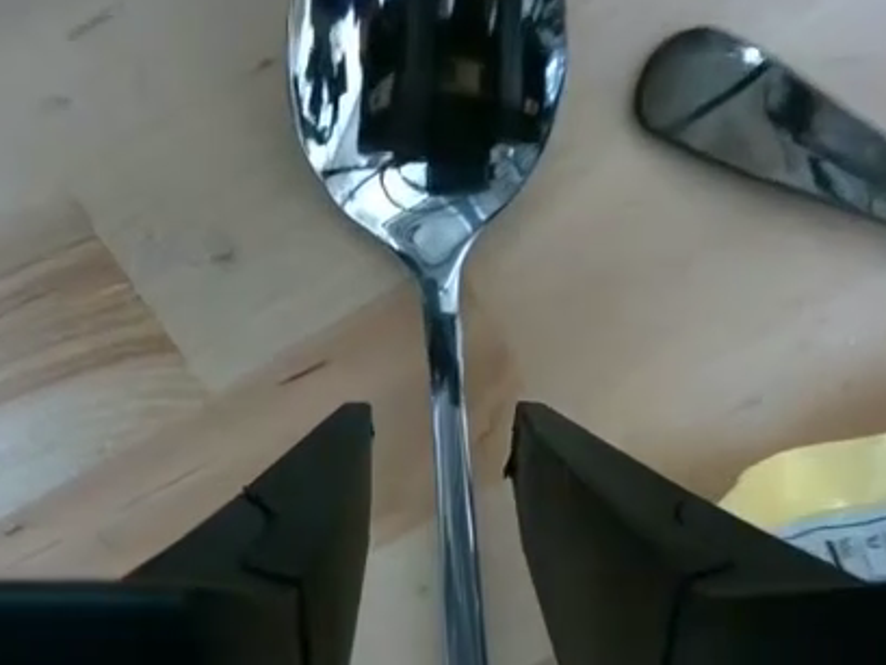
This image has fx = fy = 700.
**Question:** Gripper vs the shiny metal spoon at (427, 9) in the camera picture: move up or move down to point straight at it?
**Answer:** up

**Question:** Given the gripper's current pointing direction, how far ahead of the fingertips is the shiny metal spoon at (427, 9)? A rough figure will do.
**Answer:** 0.01 m

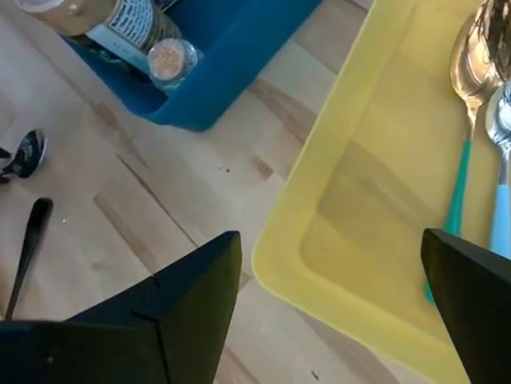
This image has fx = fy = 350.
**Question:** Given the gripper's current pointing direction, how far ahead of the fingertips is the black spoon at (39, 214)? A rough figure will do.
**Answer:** 0.19 m

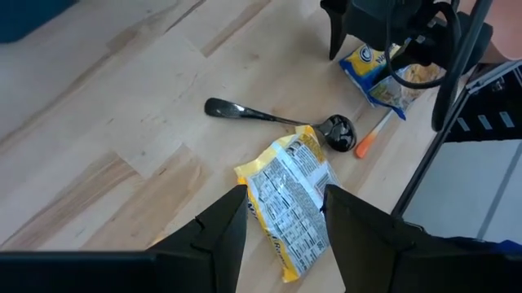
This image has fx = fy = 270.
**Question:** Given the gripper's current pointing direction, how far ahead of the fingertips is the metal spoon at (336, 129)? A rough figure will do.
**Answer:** 0.22 m

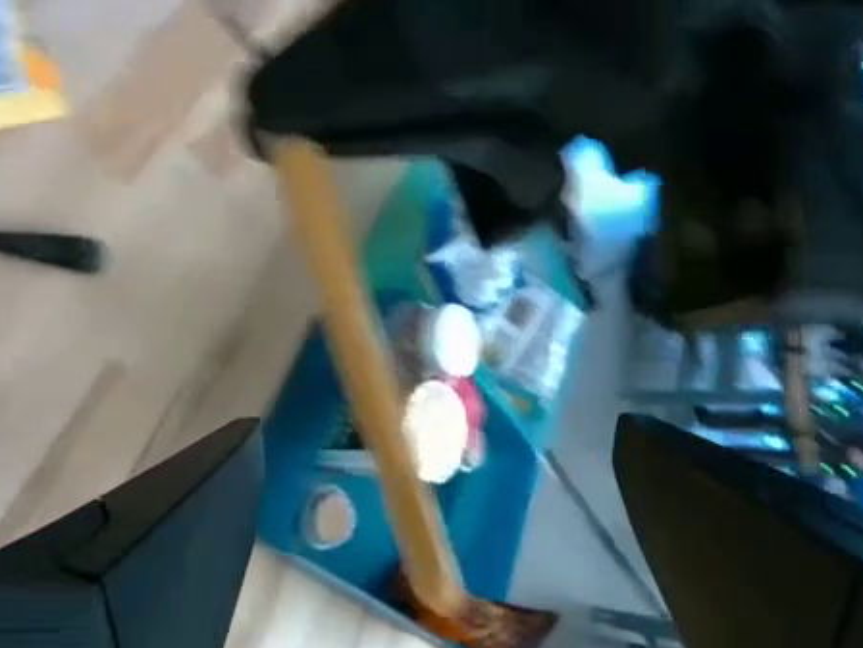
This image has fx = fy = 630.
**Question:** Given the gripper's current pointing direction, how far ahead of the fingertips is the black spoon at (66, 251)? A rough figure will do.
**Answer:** 0.21 m

